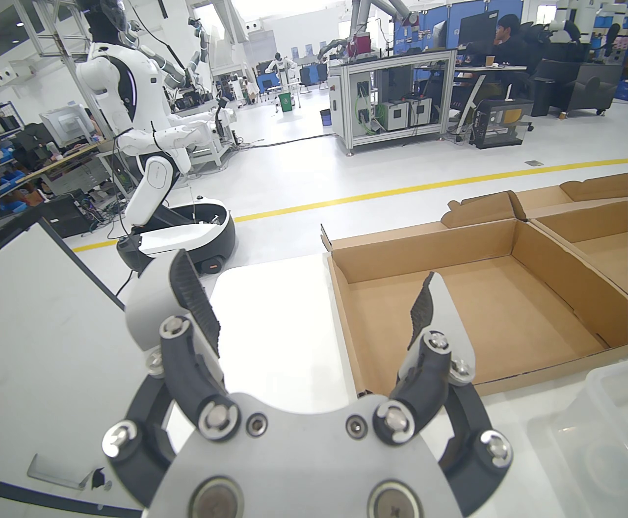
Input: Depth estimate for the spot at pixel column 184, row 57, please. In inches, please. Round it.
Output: 155 inches.
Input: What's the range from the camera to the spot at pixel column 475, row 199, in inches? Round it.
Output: 19 inches.
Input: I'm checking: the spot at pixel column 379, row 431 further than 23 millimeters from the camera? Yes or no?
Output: Yes.
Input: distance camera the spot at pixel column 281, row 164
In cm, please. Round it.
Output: 291 centimeters.
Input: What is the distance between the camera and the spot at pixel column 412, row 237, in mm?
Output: 379 millimeters.
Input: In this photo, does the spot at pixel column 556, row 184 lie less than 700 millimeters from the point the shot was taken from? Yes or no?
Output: No.
